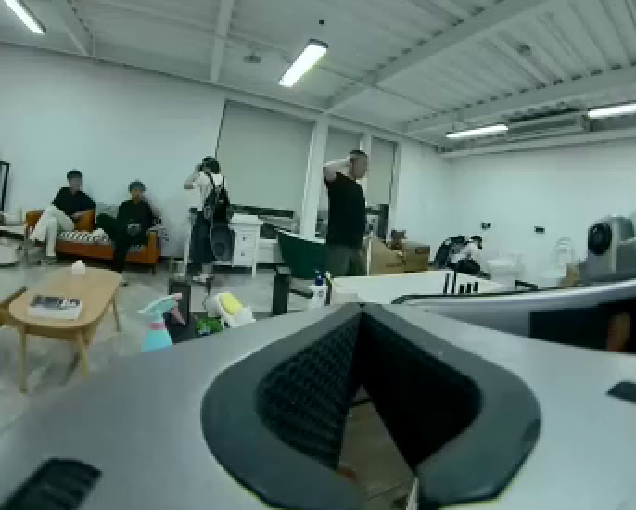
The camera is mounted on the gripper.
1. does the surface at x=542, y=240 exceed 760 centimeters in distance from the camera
No
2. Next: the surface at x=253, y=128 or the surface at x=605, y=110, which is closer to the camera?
The surface at x=605, y=110
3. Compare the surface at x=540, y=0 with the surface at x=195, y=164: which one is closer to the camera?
The surface at x=540, y=0
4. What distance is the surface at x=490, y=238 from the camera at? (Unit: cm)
About 450 centimeters
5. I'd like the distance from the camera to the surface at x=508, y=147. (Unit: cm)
About 366 centimeters
